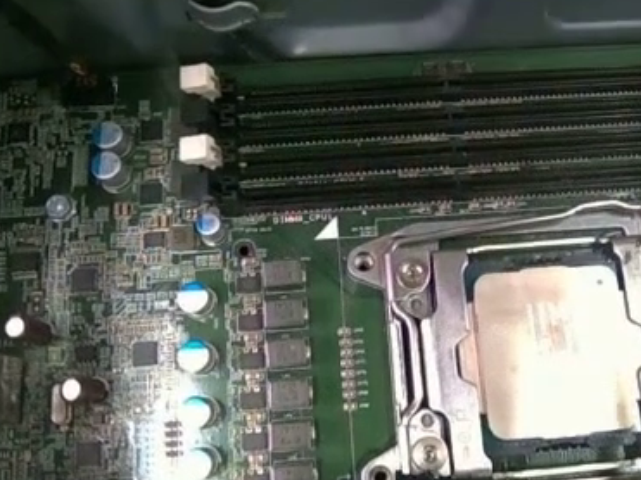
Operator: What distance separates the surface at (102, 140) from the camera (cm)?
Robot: 19.3 centimetres
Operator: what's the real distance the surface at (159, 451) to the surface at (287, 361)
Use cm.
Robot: 4.0 centimetres
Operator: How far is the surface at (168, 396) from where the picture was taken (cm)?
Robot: 18.3 centimetres
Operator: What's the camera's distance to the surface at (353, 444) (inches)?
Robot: 6.9 inches
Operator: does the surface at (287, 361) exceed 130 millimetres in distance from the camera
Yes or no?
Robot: Yes
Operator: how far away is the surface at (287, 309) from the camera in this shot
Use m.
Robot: 0.180 metres
